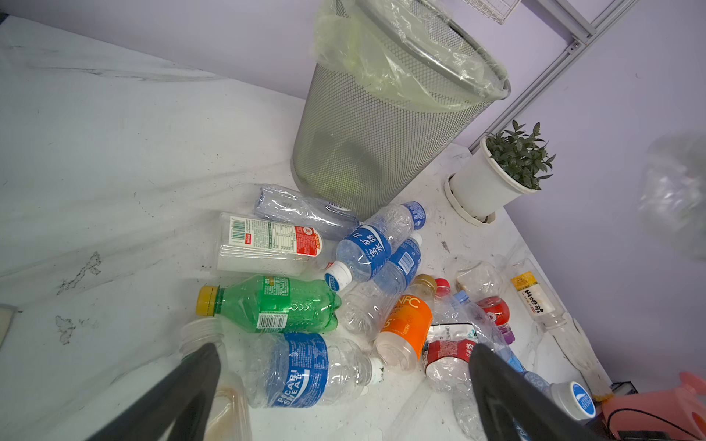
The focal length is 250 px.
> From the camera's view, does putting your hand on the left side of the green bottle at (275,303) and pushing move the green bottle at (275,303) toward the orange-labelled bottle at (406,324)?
Yes
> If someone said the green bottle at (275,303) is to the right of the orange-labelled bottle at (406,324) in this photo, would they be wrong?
Yes
